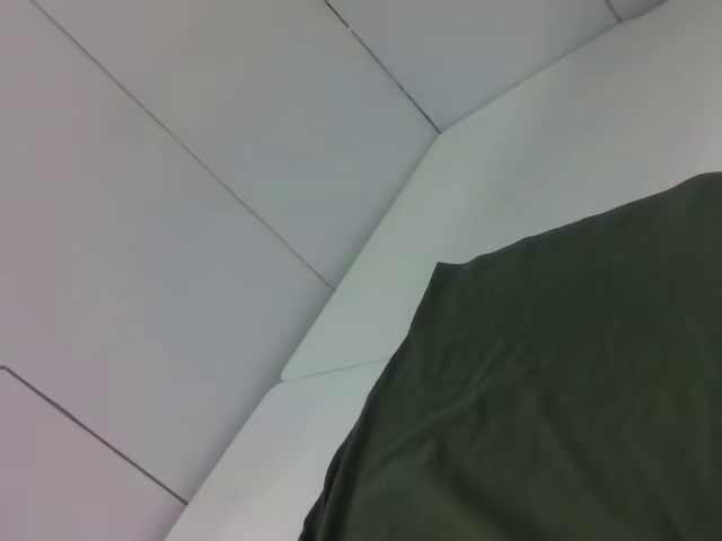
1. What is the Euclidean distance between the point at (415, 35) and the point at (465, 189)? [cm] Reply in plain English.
~36.8cm
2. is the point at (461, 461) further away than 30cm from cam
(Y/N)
Y.
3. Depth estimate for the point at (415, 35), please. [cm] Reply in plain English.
The depth is 118.4cm.
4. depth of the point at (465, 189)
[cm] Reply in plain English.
It's about 96.7cm away.
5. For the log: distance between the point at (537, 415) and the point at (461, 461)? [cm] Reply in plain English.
My estimate is 6.8cm.
